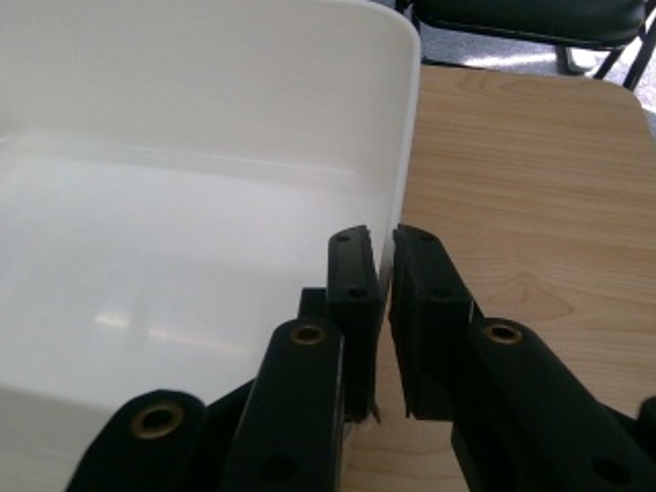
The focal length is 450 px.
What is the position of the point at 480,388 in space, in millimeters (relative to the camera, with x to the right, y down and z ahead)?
(23, 21, 66)

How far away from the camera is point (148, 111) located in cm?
25.7

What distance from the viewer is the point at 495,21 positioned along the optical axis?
2.372 ft

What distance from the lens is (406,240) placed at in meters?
0.096

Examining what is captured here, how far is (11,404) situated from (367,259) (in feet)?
0.601

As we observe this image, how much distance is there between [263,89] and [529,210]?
0.155 metres

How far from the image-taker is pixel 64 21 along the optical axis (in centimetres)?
22.8

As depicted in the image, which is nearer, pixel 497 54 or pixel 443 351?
pixel 443 351

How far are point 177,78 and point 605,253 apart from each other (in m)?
0.239

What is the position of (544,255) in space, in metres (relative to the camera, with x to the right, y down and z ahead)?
(0.108, 0.005, 0.221)

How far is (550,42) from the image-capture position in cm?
72.1

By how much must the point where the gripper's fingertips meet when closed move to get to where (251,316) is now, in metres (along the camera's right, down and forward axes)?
(-0.046, 0.026, 0.095)

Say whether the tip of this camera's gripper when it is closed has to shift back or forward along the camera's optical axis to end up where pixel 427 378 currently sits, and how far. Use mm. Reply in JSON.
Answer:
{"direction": "back", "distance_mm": 33}

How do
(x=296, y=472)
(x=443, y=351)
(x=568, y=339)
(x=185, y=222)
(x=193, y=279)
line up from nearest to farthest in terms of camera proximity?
1. (x=296, y=472)
2. (x=443, y=351)
3. (x=568, y=339)
4. (x=193, y=279)
5. (x=185, y=222)

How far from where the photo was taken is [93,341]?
0.672 ft

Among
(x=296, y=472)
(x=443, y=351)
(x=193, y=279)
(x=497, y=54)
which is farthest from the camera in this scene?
(x=497, y=54)

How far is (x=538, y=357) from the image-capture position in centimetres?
6.6

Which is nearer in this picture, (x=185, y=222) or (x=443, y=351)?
(x=443, y=351)

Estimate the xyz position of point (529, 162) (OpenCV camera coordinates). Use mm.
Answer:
(119, -49, 260)

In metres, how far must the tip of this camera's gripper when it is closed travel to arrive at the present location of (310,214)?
0.131

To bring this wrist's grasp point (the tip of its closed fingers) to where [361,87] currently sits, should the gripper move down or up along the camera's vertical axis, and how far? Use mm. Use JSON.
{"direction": "up", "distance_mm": 83}

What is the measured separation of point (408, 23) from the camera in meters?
0.178

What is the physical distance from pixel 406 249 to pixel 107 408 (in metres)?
0.158

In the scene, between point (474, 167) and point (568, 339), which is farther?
point (474, 167)

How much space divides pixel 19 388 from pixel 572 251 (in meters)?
0.265

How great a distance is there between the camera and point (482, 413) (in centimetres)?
6.7

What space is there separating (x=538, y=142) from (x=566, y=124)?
0.093ft
